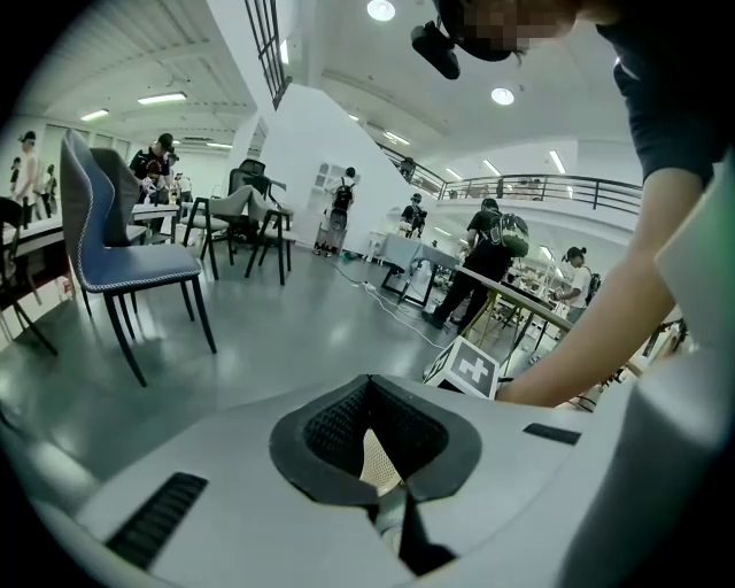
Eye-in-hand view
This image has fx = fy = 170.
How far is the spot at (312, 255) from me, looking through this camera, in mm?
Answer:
approximately 3144 millimeters
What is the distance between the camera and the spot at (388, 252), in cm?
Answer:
approximately 226.3 centimeters
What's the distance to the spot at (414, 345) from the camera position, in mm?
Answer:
approximately 1358 millimeters
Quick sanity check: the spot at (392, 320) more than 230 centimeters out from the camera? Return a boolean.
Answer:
false
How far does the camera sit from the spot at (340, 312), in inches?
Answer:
approximately 57.3 inches
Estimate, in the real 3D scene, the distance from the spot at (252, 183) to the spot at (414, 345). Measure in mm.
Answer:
approximately 2557 millimeters
